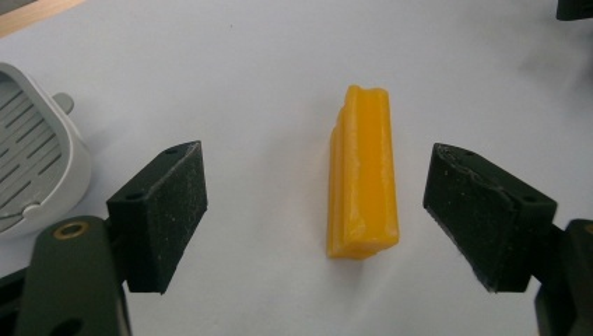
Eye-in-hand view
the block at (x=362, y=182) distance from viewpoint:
17.8 cm
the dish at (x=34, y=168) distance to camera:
20.3 cm
